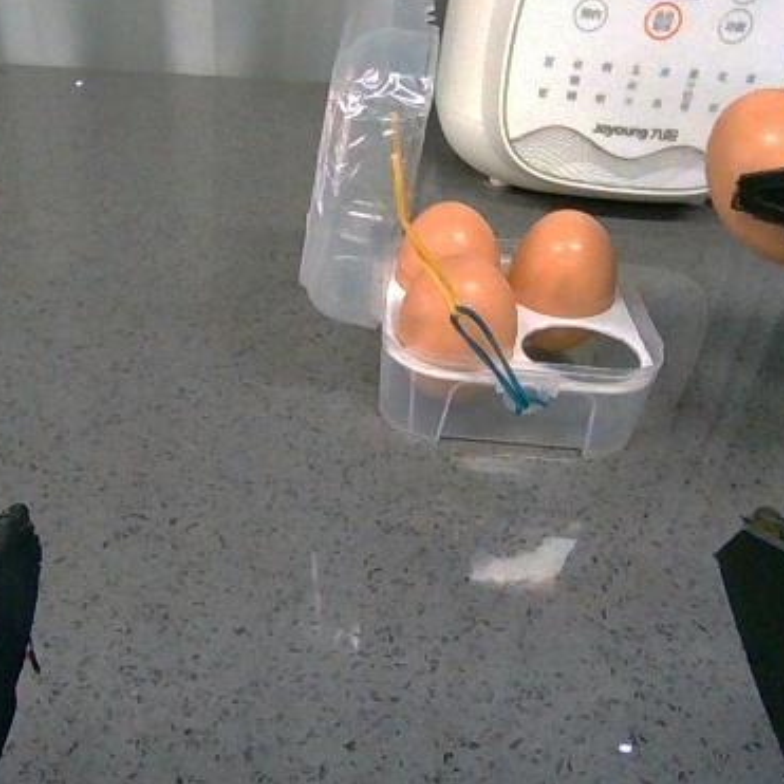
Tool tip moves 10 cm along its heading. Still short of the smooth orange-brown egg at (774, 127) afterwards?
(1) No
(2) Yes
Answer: 2
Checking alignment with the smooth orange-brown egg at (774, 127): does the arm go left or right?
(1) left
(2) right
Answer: 2
